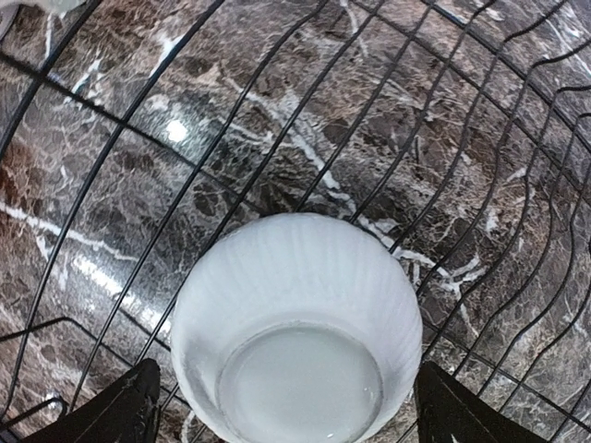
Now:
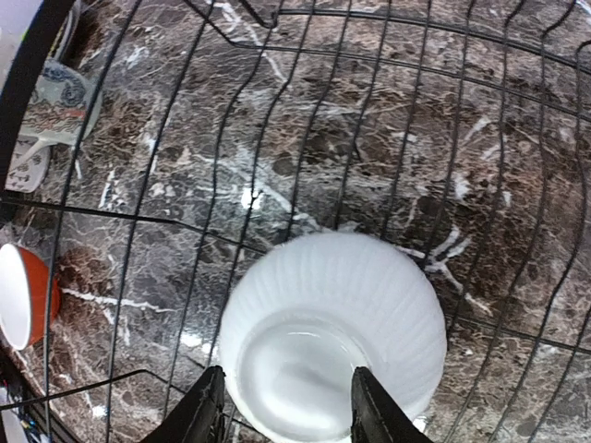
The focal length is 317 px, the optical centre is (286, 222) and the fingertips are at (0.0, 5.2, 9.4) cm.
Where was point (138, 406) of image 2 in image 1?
[62, 365]
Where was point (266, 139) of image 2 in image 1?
[324, 96]
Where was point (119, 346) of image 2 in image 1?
[49, 288]
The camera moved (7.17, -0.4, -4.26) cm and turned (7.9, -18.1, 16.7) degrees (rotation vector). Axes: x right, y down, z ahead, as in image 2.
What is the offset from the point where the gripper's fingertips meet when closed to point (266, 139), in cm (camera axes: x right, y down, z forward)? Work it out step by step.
Match in image 1: (324, 96)
Lens distortion: small
Without the rotation = (324, 96) rotated by (-7.9, 18.1, -16.7) degrees = (393, 117)
Parallax in x = 393 - 266 = 127 px
Pixels from centre = 393 - 286 = 107 px
Depth = (focal length * move right - pixels from centre * move ahead) / parallax = (317 * 7.17 - 107 * (-4.26)) / 127 = (2272.89 - (-455.82)) / 127 = 2728.71 / 127 = 21.5 cm
Right of the camera = (x - centre x) * depth / focal length = (266 - 286) * 21.5 / 317 = -1.4 cm
Down from the camera = (y - centre y) * depth / focal length = (139 - 222) * 21.5 / 317 = -5.6 cm
From the fingertips = (right, down, depth) - fingertips = (-1.4, -5.6, 21.5) - (0.0, 5.2, 9.4) = (-1.4, -10.8, 12.1) cm
Between the fingers? no
